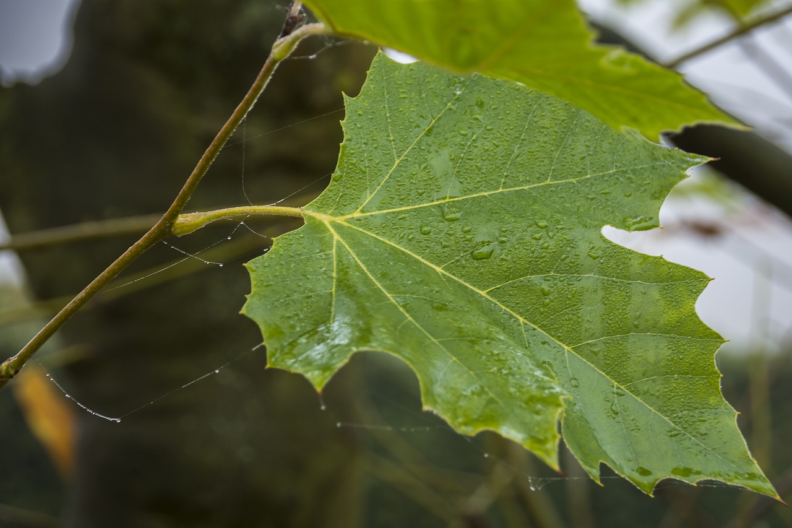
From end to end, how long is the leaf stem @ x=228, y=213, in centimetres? My estimate is 4.2 centimetres.
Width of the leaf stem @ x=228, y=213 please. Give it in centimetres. I'd estimate 0.3 centimetres.
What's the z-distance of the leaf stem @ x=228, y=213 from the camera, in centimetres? The leaf stem @ x=228, y=213 sits about 27.5 centimetres away.
